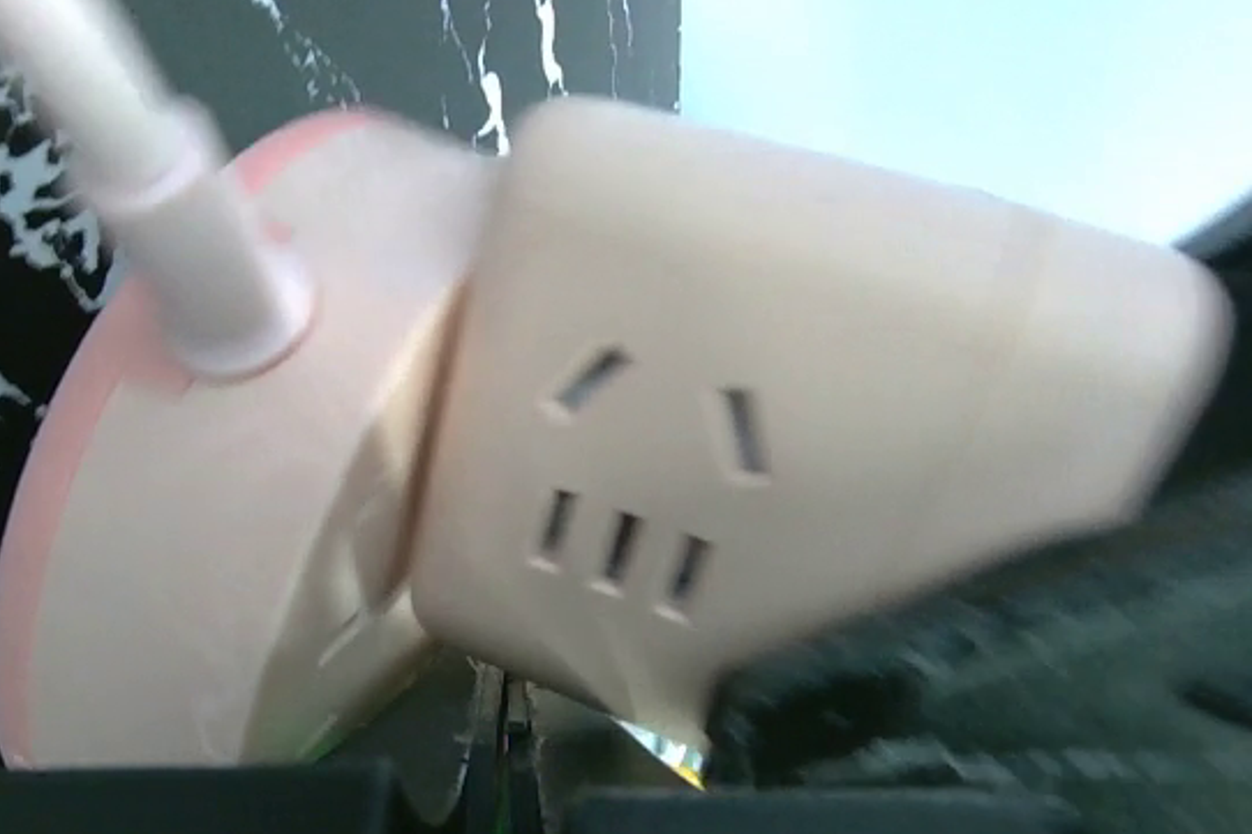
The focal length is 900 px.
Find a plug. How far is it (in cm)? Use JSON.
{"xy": [772, 389], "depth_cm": 7.0}
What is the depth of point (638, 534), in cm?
7.9
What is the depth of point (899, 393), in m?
0.067
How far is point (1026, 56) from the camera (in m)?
0.336
